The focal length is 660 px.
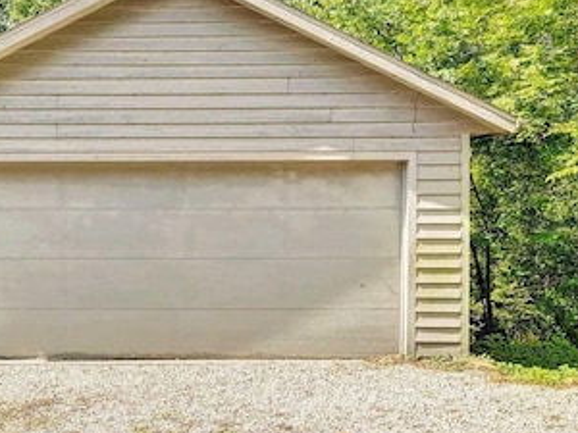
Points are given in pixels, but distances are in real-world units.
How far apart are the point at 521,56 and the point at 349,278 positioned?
5.56 m

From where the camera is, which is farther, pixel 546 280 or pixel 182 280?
pixel 546 280

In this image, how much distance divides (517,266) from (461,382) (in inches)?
242

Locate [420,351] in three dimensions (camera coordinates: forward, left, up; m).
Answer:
(6.80, -1.28, -1.36)

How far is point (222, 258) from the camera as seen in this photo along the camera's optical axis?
6708 millimetres

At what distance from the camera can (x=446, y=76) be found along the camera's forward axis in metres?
10.9

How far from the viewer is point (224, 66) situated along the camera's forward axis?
6.74 meters

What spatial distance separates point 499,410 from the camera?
502cm

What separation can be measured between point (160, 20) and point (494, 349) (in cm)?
683

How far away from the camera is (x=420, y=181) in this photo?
6.86 meters

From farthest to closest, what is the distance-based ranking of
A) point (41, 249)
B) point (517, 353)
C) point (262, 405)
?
1. point (517, 353)
2. point (41, 249)
3. point (262, 405)

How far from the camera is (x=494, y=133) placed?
7.05m

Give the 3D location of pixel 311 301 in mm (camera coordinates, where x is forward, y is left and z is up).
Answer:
(6782, -204, -872)

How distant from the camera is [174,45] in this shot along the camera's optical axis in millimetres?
6689

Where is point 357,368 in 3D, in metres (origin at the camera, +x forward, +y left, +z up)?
(6.38, -0.63, -1.46)

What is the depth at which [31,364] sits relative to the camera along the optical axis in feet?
20.1

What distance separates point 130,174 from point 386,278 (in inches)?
110

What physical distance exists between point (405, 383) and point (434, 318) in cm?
122

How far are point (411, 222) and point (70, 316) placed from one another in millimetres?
3542

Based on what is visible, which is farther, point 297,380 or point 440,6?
point 440,6

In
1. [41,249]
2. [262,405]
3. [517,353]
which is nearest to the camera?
[262,405]

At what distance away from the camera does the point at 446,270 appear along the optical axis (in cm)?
685

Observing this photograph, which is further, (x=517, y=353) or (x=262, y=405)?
(x=517, y=353)
